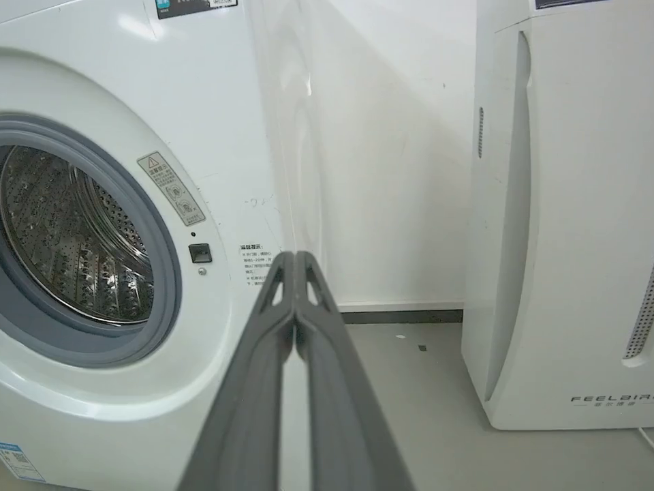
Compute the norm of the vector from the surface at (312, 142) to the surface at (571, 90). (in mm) I get 390 millimeters.
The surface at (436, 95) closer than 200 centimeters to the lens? yes
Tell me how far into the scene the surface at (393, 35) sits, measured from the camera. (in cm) Maybe 69.4 centimeters.
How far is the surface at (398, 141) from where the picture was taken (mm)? The depth is 773 millimeters.
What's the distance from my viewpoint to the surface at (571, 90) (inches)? Somewhere near 16.1 inches.
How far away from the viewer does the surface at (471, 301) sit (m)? 0.713 meters from the camera.
